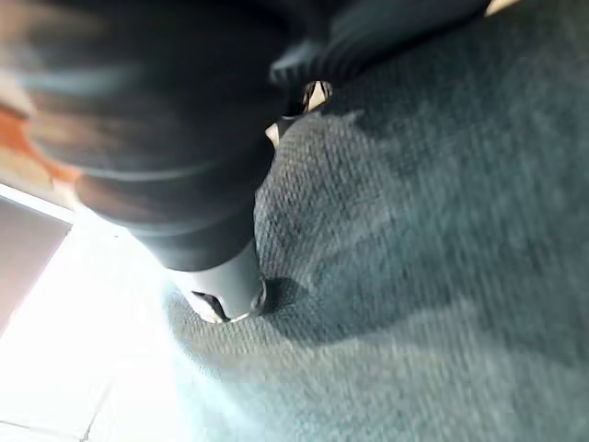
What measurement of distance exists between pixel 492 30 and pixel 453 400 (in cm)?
10.0

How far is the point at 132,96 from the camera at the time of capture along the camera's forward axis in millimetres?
47

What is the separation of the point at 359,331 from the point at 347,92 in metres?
0.076

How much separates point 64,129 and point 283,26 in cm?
4.5

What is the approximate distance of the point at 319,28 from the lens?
62 mm

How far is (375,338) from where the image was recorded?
9.1cm

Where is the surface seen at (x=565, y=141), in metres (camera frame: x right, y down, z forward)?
(0.069, -0.023, 0.071)

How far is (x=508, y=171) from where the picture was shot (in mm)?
74

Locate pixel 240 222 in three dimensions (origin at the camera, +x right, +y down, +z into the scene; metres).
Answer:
(-0.011, -0.003, 0.076)

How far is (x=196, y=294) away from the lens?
0.086m

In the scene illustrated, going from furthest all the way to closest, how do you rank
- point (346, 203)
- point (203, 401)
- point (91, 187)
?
point (203, 401) > point (346, 203) > point (91, 187)

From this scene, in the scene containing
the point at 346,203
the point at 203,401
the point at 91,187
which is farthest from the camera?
the point at 203,401

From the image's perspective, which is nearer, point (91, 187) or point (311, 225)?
point (91, 187)

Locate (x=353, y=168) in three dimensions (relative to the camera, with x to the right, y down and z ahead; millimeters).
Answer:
(22, -20, 90)

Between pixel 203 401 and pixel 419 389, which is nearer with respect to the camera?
pixel 419 389

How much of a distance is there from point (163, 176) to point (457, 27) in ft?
0.279

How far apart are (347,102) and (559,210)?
6.3cm

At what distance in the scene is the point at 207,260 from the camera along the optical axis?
79 mm

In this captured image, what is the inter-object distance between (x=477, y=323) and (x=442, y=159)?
0.045 m

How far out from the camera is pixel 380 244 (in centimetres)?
8.8

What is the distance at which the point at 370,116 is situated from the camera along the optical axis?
0.291 ft

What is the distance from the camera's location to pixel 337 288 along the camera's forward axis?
9.5 cm

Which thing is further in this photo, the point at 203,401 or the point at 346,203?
the point at 203,401
